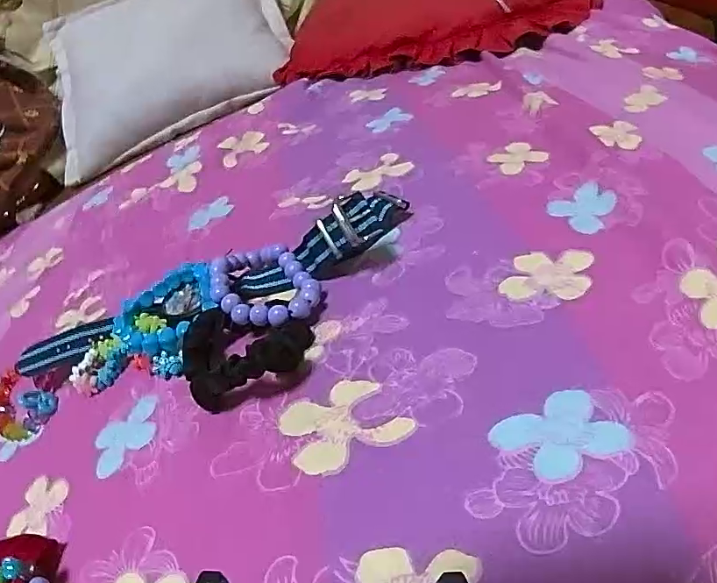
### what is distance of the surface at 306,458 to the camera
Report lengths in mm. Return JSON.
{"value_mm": 185}

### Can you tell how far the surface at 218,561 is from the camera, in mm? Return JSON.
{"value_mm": 161}

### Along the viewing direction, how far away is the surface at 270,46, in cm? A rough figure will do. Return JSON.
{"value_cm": 77}

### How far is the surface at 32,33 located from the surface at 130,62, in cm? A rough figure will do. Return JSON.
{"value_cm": 27}

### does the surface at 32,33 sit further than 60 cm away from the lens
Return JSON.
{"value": true}

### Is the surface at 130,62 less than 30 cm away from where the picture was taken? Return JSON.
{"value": false}

